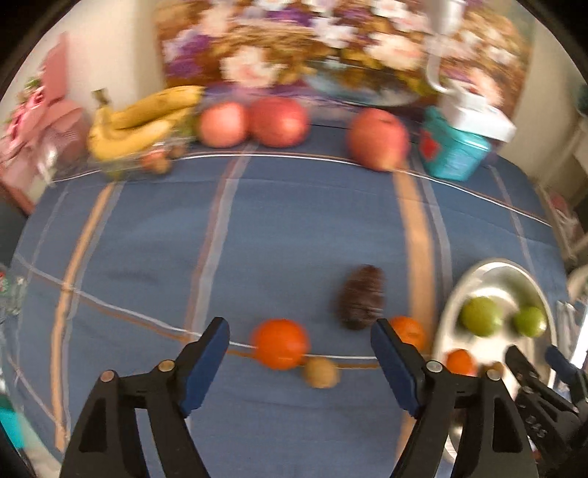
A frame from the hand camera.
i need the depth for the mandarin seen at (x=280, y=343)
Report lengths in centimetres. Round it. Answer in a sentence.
The distance from the camera to the mandarin seen at (x=280, y=343) is 14 cm.
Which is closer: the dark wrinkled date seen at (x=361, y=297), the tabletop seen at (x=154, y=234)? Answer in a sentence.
Of the dark wrinkled date seen at (x=361, y=297) and the tabletop seen at (x=154, y=234), the lower depth value goes to the dark wrinkled date.
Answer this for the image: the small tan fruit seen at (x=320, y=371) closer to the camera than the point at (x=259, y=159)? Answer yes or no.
yes
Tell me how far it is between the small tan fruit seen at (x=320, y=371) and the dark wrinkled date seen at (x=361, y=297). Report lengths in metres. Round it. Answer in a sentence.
From the small tan fruit seen at (x=320, y=371) to the dark wrinkled date seen at (x=361, y=297) it is 0.06 m.
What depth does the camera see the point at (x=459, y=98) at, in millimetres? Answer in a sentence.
The distance between the lens and the point at (x=459, y=98) is 153 mm.
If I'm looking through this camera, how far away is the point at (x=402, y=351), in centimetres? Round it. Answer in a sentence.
The distance from the camera to the point at (x=402, y=351) is 8 cm.
